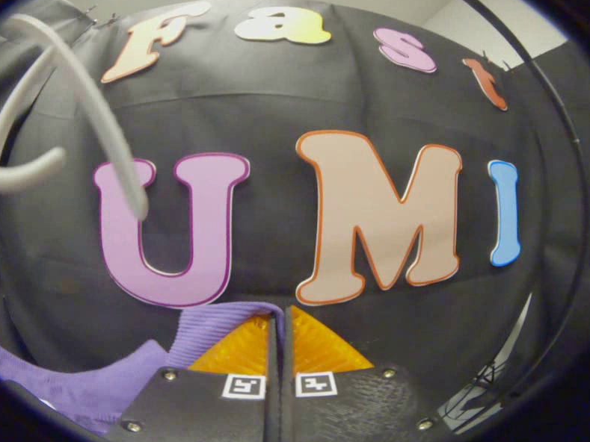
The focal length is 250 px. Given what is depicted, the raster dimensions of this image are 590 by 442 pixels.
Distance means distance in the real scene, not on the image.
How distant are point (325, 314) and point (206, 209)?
0.867 ft

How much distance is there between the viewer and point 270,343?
10.0cm

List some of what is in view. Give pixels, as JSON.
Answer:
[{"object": "white hanger", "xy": [32, 168]}, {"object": "garment", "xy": [113, 383]}]

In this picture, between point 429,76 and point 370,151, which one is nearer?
point 370,151

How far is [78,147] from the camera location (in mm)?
301

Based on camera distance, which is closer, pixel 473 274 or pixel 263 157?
pixel 263 157

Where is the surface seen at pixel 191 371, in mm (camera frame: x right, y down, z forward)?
(-37, 65, 67)

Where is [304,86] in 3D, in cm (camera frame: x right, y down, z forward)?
(2.2, -27.9, 37.3)

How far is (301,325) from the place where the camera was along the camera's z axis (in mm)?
119

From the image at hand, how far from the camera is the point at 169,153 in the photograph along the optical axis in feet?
1.111

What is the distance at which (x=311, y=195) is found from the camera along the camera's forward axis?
1.165ft

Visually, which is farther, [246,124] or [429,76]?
[429,76]

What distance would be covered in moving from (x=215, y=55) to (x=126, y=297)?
0.560 metres

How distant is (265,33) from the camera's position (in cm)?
38.9

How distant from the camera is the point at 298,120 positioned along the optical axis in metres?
0.362

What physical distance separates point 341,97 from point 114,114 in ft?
1.471

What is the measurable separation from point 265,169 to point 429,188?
0.294 meters

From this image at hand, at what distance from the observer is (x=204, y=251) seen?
0.337 m
